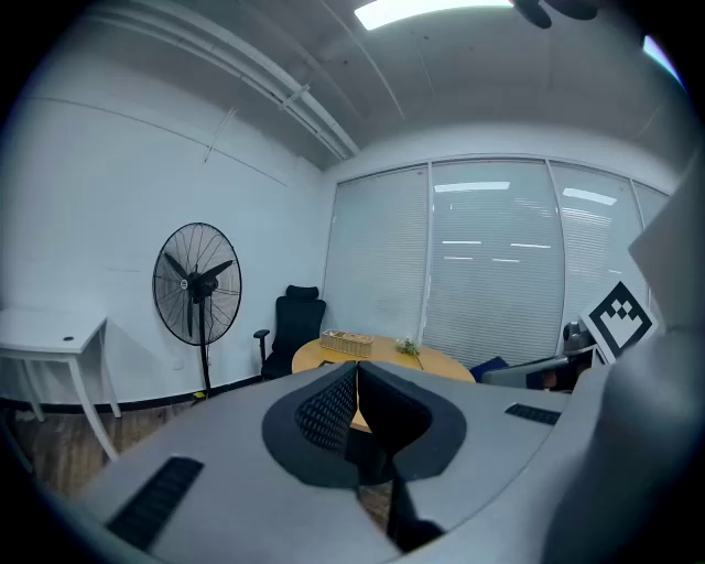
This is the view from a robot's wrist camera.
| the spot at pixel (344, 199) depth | 173.5 cm |
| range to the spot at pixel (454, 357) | 107.0 cm |
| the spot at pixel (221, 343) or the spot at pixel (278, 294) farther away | the spot at pixel (278, 294) |
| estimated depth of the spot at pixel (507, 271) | 93.0 cm |
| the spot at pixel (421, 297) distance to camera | 125.8 cm |
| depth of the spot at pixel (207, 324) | 85.3 cm |
